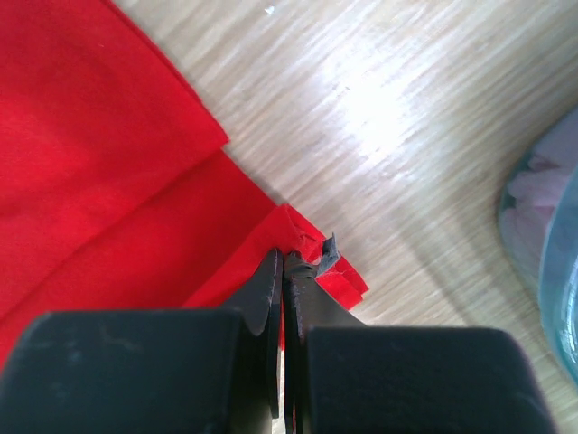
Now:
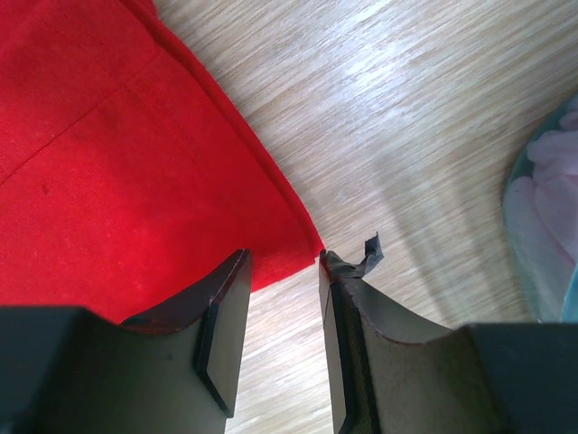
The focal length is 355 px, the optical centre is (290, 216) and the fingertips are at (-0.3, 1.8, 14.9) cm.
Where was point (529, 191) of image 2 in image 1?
[515, 219]
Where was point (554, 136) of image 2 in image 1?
[525, 176]
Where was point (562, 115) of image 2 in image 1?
[529, 158]
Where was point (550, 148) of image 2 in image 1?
[522, 187]
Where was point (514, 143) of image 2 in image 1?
[496, 184]
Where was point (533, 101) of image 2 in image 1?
[504, 152]
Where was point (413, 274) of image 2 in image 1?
[438, 295]
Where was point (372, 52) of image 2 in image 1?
[377, 138]
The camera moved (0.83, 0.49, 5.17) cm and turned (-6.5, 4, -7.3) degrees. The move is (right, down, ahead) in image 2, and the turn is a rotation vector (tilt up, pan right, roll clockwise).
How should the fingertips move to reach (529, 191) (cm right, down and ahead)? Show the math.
In image 1: (515, 219)
Lens distortion: small
Corrected for the turn = (515, 219) rotated by (6.5, -4, 7.3) degrees = (482, 205)
Parallax in x = 482 - 529 = -47 px
Pixels from centre = 482 - 290 = 192 px
Depth = (focal length * move right - pixels from centre * move ahead) / parallax = (355 * 0.83 - 192 * 5.17) / (-47) = (294.65 - 992.64) / (-47) = -697.99 / (-47) = 14.9 cm
Right of the camera: about 10.2 cm
Down from the camera: about -1.1 cm
From the fingertips = (right, down, depth) - fingertips = (10.2, -1.1, 14.9) - (-0.3, 1.8, 14.9) = (10.5, -2.9, 0.0) cm
Would the fingertips close on that exact spot? no
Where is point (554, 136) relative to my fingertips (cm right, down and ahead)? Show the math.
In image 1: (525, 176)
Lens distortion: small
Corrected for the turn = (525, 176) rotated by (6.5, -4, 7.3) degrees = (499, 165)
Parallax in x = 499 - 554 = -55 px
Pixels from centre = 499 - 290 = 209 px
Depth = (focal length * move right - pixels from centre * move ahead) / parallax = (355 * 0.83 - 209 * 5.17) / (-55) = (294.65 - 1080.53) / (-55) = -785.88 / (-55) = 14.3 cm
Right of the camera: about 10.8 cm
Down from the camera: about -3.3 cm
From the fingertips = (right, down, depth) - fingertips = (10.8, -3.3, 14.3) - (-0.3, 1.8, 14.9) = (11.1, -5.1, -0.6) cm
Would the fingertips close on that exact spot? no
